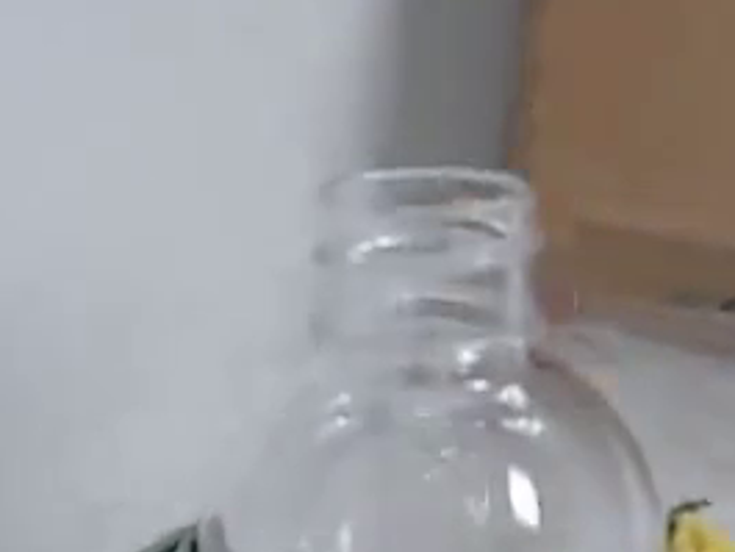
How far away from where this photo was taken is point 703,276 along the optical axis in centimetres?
24.9

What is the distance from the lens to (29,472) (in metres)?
0.263

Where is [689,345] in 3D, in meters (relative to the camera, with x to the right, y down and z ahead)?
(0.071, 0.015, 0.276)

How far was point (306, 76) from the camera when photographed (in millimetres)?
299

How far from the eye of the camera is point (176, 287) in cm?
27.9

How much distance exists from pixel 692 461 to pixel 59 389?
0.137 meters

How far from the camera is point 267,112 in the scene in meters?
0.295

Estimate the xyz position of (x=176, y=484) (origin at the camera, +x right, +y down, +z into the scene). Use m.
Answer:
(-0.040, 0.044, 0.262)

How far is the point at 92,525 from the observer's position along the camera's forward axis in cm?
25.9

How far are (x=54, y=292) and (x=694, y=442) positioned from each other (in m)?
0.144

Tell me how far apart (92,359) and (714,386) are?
136mm

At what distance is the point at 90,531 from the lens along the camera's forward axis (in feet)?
0.847

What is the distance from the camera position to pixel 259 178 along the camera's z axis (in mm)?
289

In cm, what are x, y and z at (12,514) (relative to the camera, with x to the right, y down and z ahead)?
(-7.4, 5.0, 25.9)

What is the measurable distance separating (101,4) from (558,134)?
0.375ft

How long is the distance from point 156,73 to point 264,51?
1.03 inches

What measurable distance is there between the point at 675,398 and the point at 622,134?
0.206 ft

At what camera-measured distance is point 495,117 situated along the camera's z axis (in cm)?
29.4
